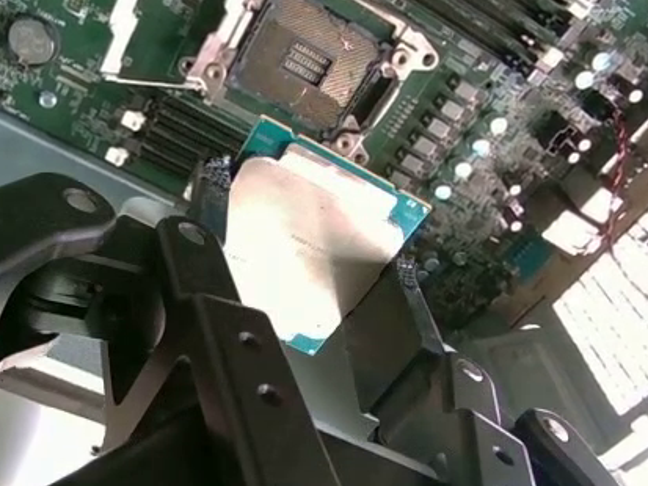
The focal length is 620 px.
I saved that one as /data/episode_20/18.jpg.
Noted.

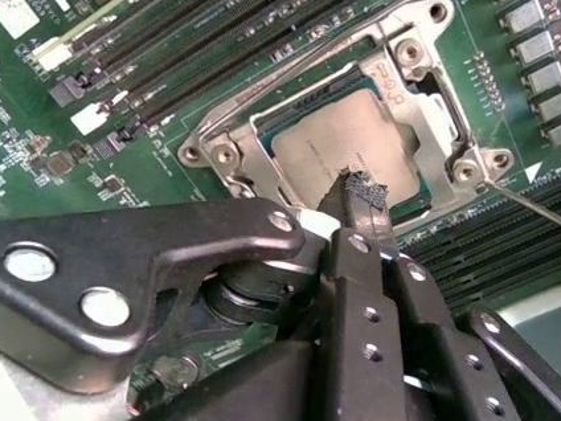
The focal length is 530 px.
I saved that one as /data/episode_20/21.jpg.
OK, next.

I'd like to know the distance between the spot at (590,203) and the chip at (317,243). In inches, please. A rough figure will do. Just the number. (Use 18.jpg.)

8

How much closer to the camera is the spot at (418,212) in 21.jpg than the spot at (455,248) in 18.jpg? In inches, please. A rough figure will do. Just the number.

6

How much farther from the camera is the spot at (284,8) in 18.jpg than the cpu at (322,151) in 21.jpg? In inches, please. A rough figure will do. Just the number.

4

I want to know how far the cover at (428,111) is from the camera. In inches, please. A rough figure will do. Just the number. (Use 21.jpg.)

6

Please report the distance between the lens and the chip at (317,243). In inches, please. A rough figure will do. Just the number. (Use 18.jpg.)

6

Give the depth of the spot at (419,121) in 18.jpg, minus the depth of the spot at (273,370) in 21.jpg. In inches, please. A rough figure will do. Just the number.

9

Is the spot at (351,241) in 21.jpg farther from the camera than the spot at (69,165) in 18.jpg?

no

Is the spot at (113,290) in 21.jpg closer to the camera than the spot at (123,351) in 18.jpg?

yes

